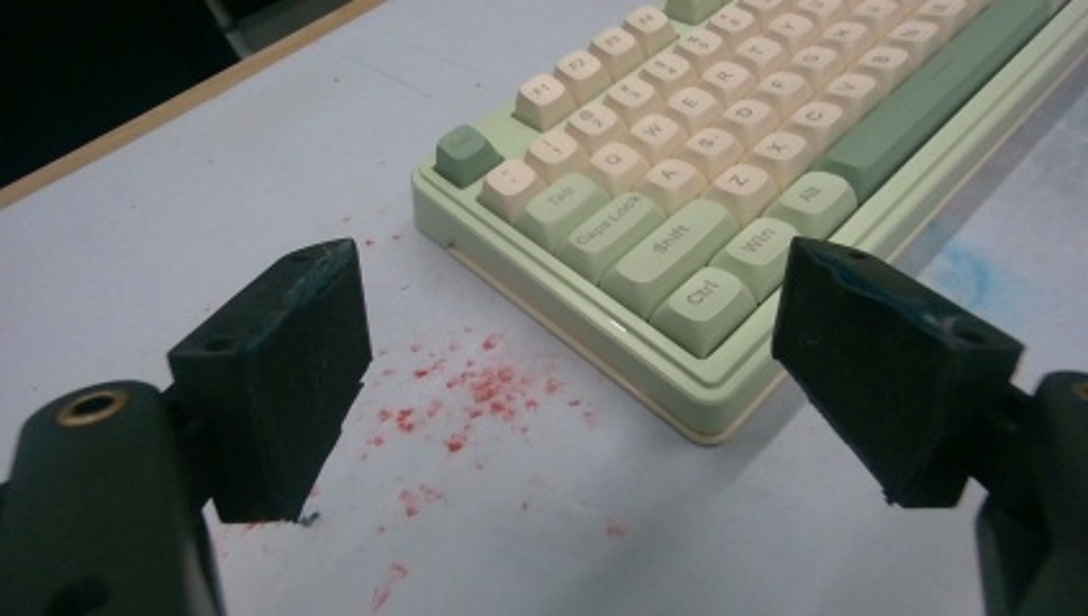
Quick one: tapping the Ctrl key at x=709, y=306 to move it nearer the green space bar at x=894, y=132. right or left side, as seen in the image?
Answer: left
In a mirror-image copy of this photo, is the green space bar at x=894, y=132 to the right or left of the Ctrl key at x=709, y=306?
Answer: left
